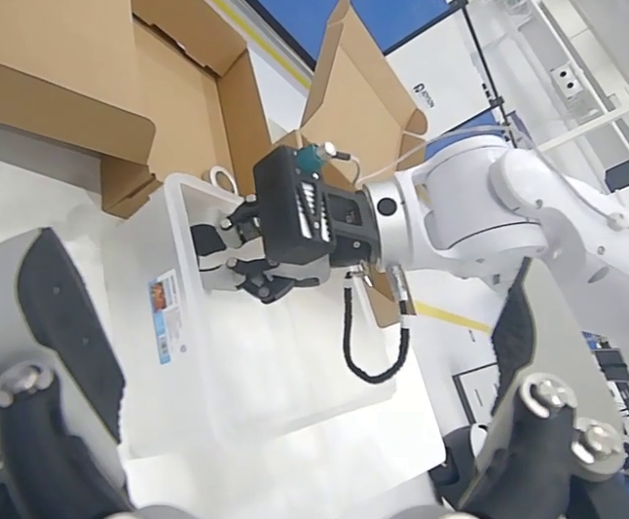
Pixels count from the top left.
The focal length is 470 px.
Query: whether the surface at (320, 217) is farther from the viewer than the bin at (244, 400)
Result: no
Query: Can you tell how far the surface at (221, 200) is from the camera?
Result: 40.3 cm.
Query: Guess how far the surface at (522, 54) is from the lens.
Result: Maybe 571.6 cm.
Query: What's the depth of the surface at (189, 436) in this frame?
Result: Somewhere near 30.4 cm.
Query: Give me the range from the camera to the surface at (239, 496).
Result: Roughly 41.5 cm from the viewpoint.
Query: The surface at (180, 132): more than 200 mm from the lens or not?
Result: yes
